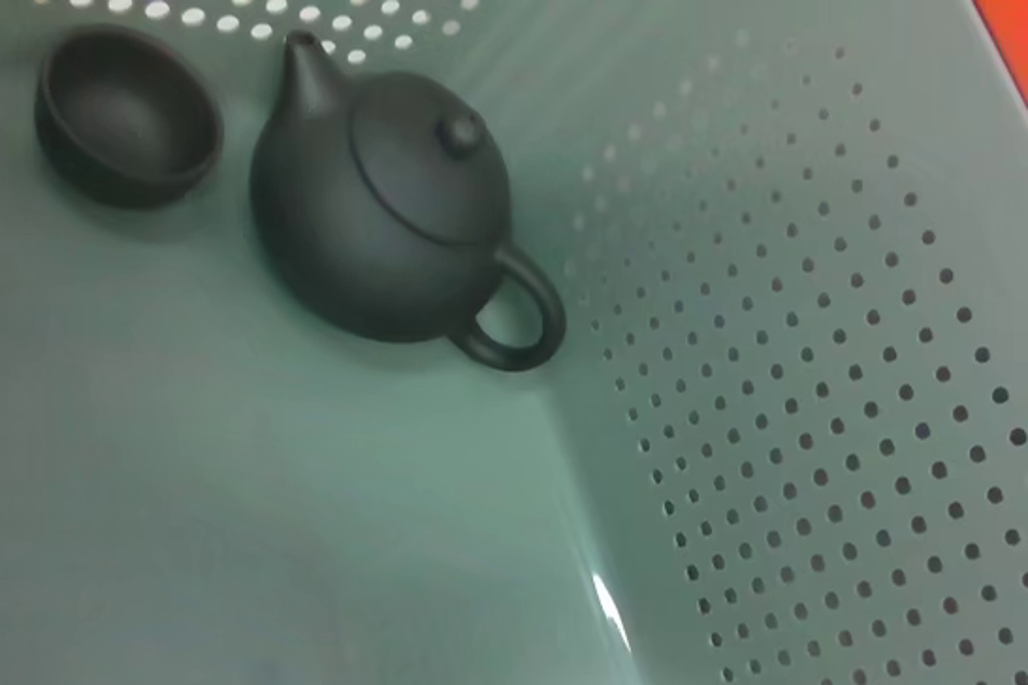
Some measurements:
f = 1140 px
Query: What's the grasp width for the dark teapot?
[A] 9 centimeters
[B] 17 centimeters
[C] 4 centimeters
Result: A
